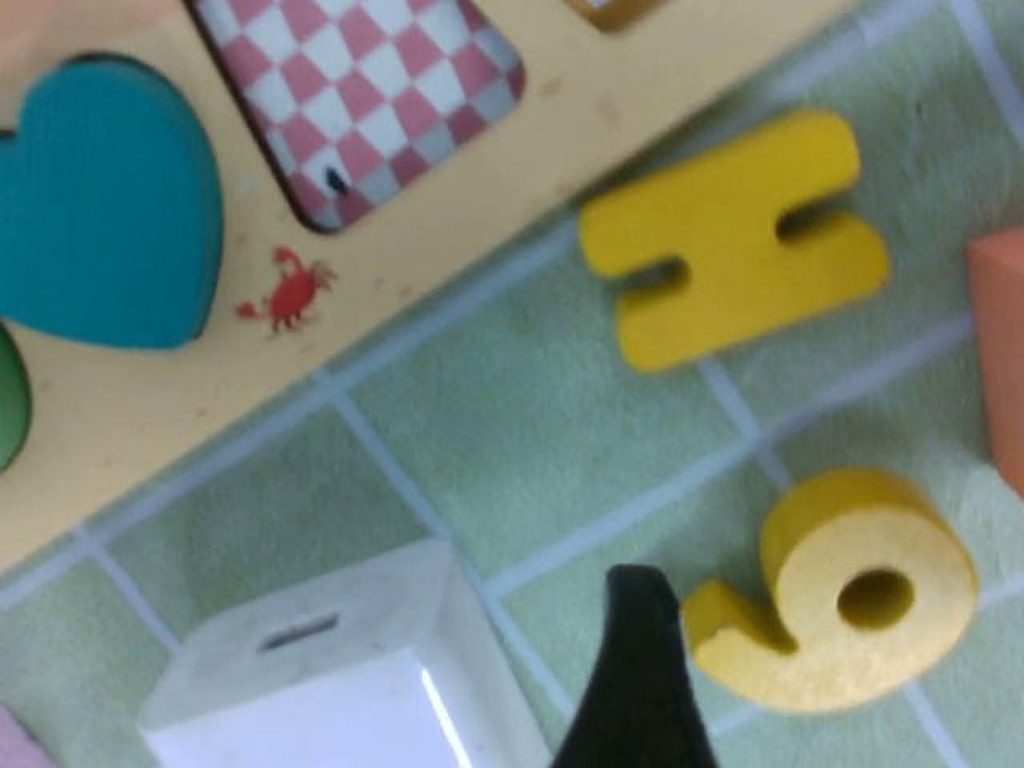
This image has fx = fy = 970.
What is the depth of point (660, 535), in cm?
14.5
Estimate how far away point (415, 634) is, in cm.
12.6
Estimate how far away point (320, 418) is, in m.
0.142
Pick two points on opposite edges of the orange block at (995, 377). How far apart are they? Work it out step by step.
Real size ≈ 3.2 cm
Edges: (995, 234), (995, 463)
Size in the image = 463 - 234 = 229 px
